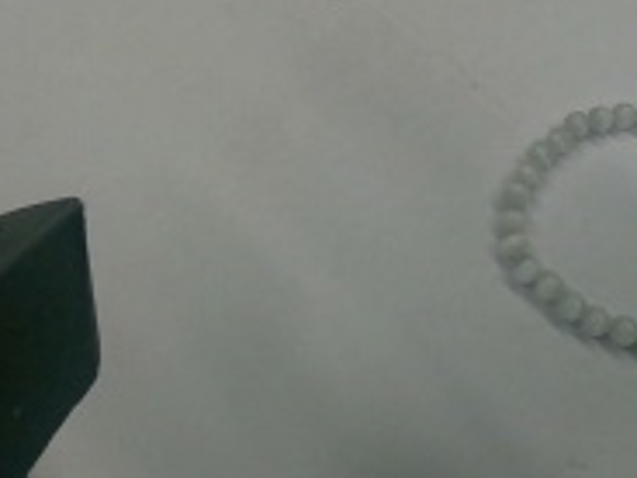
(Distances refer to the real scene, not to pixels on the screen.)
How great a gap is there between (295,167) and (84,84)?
55 millimetres

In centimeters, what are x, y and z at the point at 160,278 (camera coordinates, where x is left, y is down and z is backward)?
(3.2, 0.8, -16.2)

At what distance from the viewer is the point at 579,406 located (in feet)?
0.481

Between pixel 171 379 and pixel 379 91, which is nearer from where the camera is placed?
pixel 171 379

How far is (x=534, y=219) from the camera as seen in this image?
0.160 metres

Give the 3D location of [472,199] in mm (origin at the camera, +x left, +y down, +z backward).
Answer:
(-34, -9, -163)

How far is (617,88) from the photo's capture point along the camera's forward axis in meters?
0.170

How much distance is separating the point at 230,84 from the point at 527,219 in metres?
0.076

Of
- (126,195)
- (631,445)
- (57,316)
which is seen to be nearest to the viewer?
(57,316)

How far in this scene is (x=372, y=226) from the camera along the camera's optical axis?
0.534ft

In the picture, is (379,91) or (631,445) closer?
(631,445)

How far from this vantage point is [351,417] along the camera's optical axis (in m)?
0.149

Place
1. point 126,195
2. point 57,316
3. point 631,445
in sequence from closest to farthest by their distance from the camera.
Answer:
point 57,316
point 631,445
point 126,195

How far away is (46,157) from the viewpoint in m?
0.174

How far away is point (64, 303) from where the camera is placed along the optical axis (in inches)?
3.54

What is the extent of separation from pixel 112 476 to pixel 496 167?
100 millimetres

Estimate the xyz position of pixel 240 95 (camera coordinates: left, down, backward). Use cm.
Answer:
(1.8, -3.4, -17.6)

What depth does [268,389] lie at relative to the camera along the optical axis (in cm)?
15.2

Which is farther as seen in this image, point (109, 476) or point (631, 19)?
point (631, 19)

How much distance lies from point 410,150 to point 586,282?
0.048m

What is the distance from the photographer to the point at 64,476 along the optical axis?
0.491 feet
